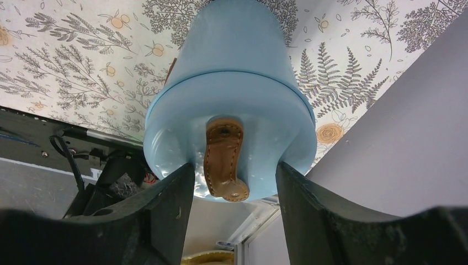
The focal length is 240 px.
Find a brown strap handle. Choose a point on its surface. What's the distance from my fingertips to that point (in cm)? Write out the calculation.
Where the fingertips would meet: pixel (234, 164), depth ≈ 14.9 cm
Brown strap handle: pixel (223, 155), depth ≈ 11.9 cm
Forward = object depth - fingertip depth = 11.9 - 14.9 = -3.0 cm
Right of the fingertips ≈ -0.5 cm
Down from the fingertips ≈ -0.8 cm
Straight-line distance = √(forward² + right² + down²) = √((-3.0)² + (-0.5)² + (-0.8)²) = 3.1 cm
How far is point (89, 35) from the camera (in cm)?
25.6
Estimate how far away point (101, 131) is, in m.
0.356
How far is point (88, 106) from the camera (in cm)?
32.3
